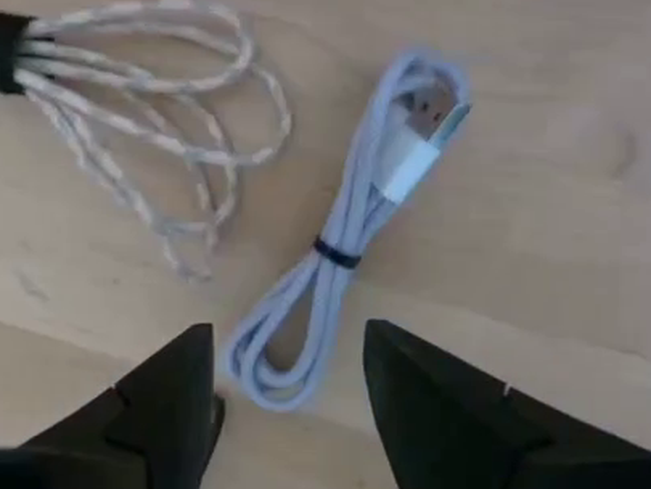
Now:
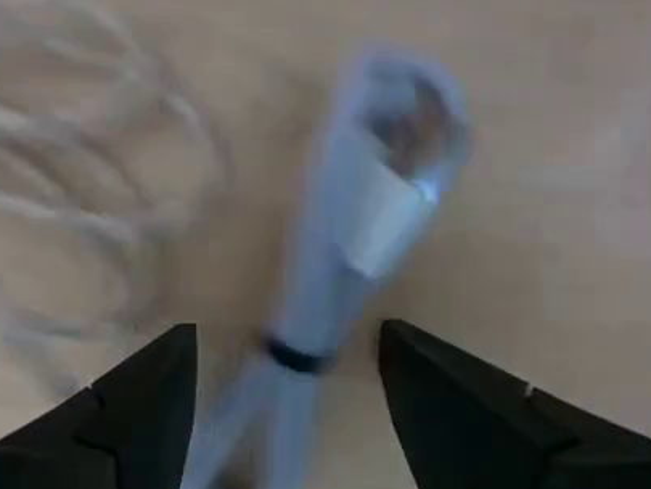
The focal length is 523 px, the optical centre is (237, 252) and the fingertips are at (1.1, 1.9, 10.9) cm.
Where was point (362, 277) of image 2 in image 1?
[390, 201]
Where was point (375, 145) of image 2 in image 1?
[404, 113]
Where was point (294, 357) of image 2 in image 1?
[334, 254]
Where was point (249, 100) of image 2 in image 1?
[317, 76]
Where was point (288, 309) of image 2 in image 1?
[333, 221]
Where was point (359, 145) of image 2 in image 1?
[393, 111]
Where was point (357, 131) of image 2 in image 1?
[393, 101]
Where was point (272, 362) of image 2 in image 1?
[320, 255]
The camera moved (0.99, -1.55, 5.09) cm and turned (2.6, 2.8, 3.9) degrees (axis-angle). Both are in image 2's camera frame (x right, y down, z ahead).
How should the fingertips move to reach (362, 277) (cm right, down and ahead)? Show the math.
In image 1: (390, 201)
Lens distortion: small
With the camera's turn undone = (390, 201) rotated by (-2.6, -2.8, -3.9) degrees = (359, 216)
Parallax in y = 216 − 277 = -61 px
Pixels from centre = 216 − 252 = -36 px
Depth = (focal length × move down − pixels from centre × move ahead) ÷ parallax = (523 × (-1.55) − (-36) × 5.09) ÷ (-61) = (-810.65 − (-183.24)) ÷ (-61) = -627.41 ÷ (-61) = 10.3 cm
Right of the camera = (x − centre x) × depth ÷ focal length = (362 − 237) × 10.3 ÷ 523 = 2.5 cm
Down from the camera = (y − centre y) × depth ÷ focal length = (277 − 252) × 10.3 ÷ 523 = 0.5 cm
From the fingertips = (right, down, depth) − fingertips = (2.5, 0.5, 10.3) − (1.1, 1.9, 10.9) = (1.4, -1.4, -0.6) cm
Between the fingers? maybe
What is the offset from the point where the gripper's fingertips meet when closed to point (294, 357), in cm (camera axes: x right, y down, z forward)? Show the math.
In image 1: (334, 254)
Lens distortion: small
With the camera's turn undone = (334, 254) rotated by (-2.6, -2.8, -3.9) degrees = (309, 272)
Parallax in y = 272 − 357 = -85 px
Pixels from centre = 272 − 252 = 20 px
Depth = (focal length × move down − pixels from centre × move ahead) ÷ parallax = (523 × (-1.55) − 20 × 5.09) ÷ (-85) = (-810.65 − 101.8) ÷ (-85) = -912.45 ÷ (-85) = 10.7 cm
Right of the camera = (x − centre x) × depth ÷ focal length = (294 − 237) × 10.7 ÷ 523 = 1.2 cm
Down from the camera = (y − centre y) × depth ÷ focal length = (357 − 252) × 10.7 ÷ 523 = 2.1 cm
From the fingertips = (right, down, depth) − fingertips = (1.2, 2.1, 10.7) − (1.1, 1.9, 10.9) = (0.1, 0.2, -0.2) cm
Between the fingers? yes
